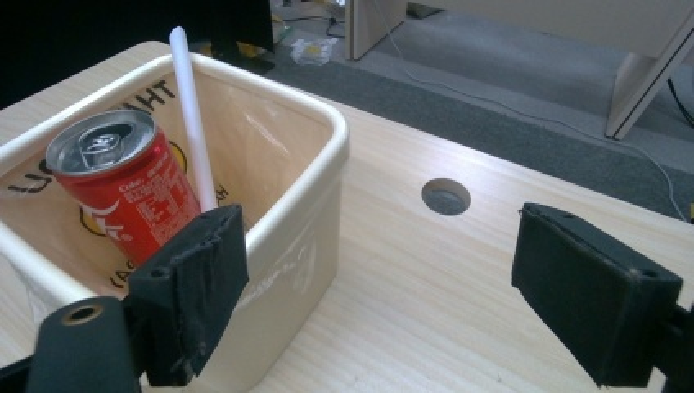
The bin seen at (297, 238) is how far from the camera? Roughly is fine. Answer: 185 millimeters
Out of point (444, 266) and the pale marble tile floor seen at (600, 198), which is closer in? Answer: no pale marble tile floor visible
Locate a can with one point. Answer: (123, 192)
